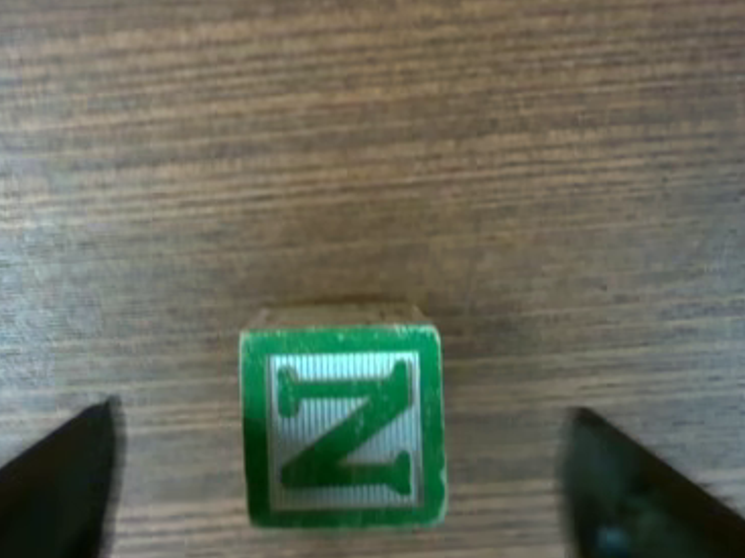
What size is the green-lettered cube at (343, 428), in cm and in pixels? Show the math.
Physical size ≈ 2.8 cm
Edges: (245, 432), (442, 424)
Apparent size = √((442 − 245)² + (432 − 424)²) = 197 px
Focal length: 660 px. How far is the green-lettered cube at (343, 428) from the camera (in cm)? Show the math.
Depth = focal length × physical size ÷ apparent size = 660 × 2.8 ÷ 197 = 9.4 cm
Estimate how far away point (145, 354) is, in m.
0.127
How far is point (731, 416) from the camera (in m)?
0.126
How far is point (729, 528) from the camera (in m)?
0.061
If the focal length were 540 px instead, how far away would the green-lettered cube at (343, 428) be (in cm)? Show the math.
Depth = focal length × physical size ÷ apparent size = 540 × 2.8 ÷ 197 = 7.7 cm
